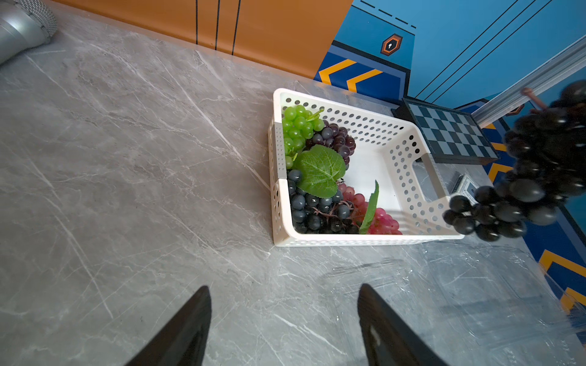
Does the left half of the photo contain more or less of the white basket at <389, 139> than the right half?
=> Less.
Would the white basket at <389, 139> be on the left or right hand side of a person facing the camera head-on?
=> Left.
